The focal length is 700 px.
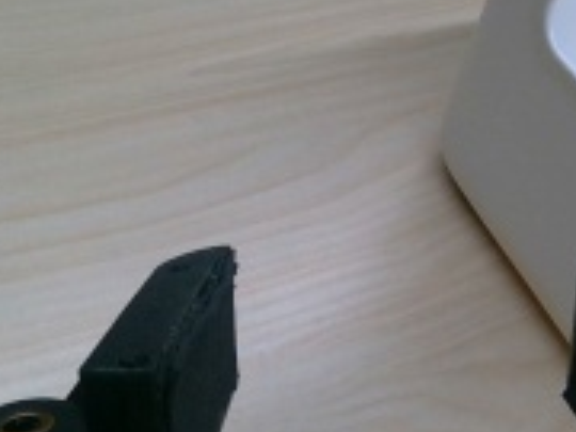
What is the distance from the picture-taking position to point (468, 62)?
245mm

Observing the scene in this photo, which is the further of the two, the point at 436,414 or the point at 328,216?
the point at 328,216

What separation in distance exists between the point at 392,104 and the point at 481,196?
75 millimetres

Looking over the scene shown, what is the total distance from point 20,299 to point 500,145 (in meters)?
0.166

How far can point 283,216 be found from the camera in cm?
26.2

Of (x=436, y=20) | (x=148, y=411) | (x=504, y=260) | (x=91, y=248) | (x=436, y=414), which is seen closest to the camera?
(x=148, y=411)

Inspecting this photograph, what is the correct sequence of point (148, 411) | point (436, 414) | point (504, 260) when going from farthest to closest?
point (504, 260), point (436, 414), point (148, 411)

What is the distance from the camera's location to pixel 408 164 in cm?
28.8

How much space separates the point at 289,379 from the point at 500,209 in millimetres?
97

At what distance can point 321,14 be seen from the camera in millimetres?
345

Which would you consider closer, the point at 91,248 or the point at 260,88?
the point at 91,248

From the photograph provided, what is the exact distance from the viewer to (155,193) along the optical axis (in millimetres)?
260

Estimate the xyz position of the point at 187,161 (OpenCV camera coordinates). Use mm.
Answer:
(-38, -20, 273)

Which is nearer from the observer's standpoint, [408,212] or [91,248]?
[91,248]

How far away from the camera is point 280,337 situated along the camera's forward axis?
229 mm

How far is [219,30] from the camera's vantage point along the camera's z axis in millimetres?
327

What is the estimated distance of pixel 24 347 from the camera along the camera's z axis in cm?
21.6

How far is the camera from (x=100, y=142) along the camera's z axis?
27.3 cm

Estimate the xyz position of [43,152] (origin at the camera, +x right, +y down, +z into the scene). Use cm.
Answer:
(-8.9, -2.3, 26.7)

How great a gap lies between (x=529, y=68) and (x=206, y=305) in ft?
0.532

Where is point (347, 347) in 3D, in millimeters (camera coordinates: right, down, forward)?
(20, 44, 229)

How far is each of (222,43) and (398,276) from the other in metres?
0.139
